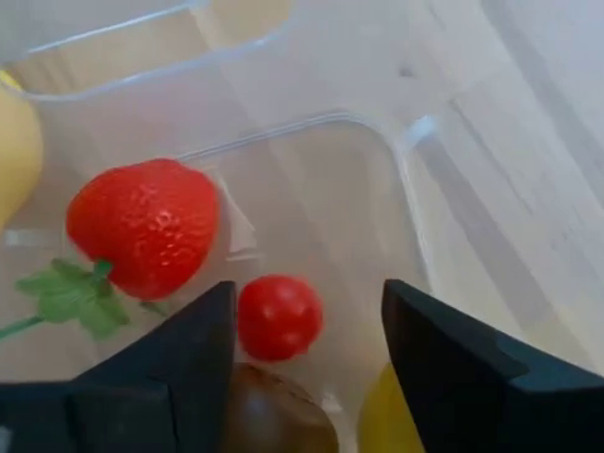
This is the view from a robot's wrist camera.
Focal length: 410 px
How far do you reckon the strawberry @ x=144, y=227 is from the spot at x=130, y=271?
Approx. 0.5 inches
Compute the depth of the strawberry @ x=144, y=227 in camera coordinates.
Approx. 4.2 inches
Is the spot at x=152, y=190 more distant from the camera than 10 inches?
No
Can you tell me whether the spot at x=116, y=136 or the spot at x=130, y=271 is closer to the camera?
The spot at x=130, y=271
Quick one: the spot at x=365, y=274 nearer the lens than the spot at x=217, y=308?
No
Please tell me the depth of the spot at x=150, y=74 as seen from the camera.
Approx. 5.4 inches
the depth at the spot at x=285, y=97?
Approx. 5.5 inches
